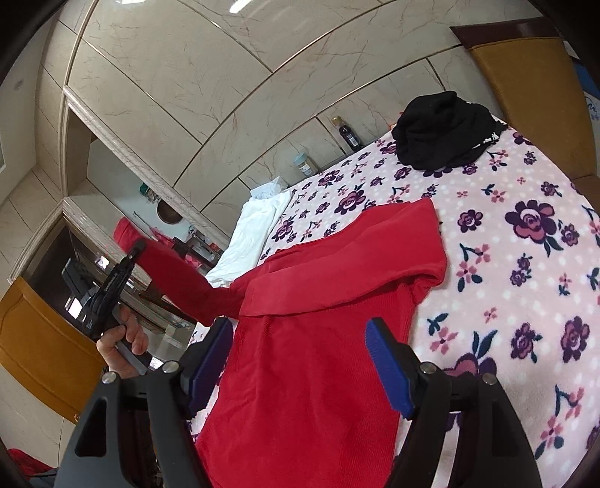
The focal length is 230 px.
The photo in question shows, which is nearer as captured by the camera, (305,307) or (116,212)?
(305,307)

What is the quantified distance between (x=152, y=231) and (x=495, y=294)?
8.351 feet

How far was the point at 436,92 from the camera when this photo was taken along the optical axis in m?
0.440

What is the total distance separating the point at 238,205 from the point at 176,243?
49.6 cm

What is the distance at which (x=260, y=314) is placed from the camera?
0.398 m

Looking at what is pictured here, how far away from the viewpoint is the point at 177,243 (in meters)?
1.187

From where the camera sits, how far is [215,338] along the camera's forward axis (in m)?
0.096

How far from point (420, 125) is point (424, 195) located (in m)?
0.127

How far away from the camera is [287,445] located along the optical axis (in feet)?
0.675

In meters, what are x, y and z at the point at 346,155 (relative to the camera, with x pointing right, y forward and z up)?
(0.155, 0.679, 0.339)

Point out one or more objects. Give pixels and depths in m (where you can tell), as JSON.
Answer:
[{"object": "floral blanket", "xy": [525, 240]}, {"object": "red sweater", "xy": [319, 338], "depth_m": 0.285}]

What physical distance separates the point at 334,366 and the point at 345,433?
0.084 m

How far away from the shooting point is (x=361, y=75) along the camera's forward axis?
1.562ft

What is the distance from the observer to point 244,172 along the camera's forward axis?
840 millimetres

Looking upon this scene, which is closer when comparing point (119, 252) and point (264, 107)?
point (264, 107)

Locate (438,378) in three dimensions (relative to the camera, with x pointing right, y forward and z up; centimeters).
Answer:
(5.2, 6.6, -4.4)

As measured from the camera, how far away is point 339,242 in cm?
39.7

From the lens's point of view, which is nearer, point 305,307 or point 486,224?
point 486,224
